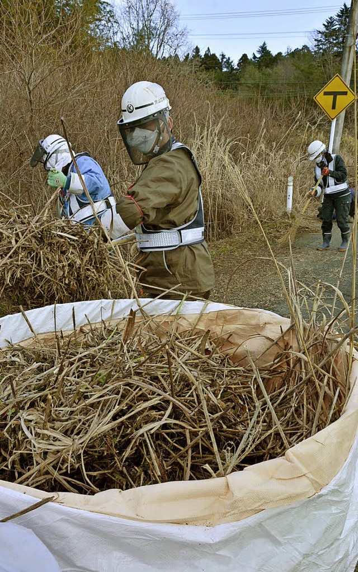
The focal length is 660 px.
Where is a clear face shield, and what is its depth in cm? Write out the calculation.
Location: (146, 137)
Opposite edges: (127, 149), (168, 125)
Apparent span = sqrt((168 - 127)^2 + (149 - 125)^2) = 48 px
Real span ≈ 24.8 cm
Depth = focal length * real span / apparent span = 660 * 24.8 / 48 = 341.0 cm
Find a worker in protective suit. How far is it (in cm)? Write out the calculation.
Location: (163, 200)
Opposite edges: (141, 81), (178, 295)
Apparent span = sqrt((178 - 141)^2 + (295 - 81)^2) = 217 px
Real span ≈ 113.4 cm
Depth = focal length * real span / apparent span = 660 * 113.4 / 217 = 344.9 cm
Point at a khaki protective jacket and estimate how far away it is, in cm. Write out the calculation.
Location: (169, 211)
Opposite edges: (157, 156), (177, 296)
Apparent span = sqrt((177 - 157)^2 + (296 - 156)^2) = 141 px
Real span ≈ 72.5 cm
Depth = focal length * real span / apparent span = 660 * 72.5 / 141 = 339.4 cm
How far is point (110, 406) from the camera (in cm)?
217.8
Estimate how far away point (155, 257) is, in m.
3.53
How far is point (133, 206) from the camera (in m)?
3.11
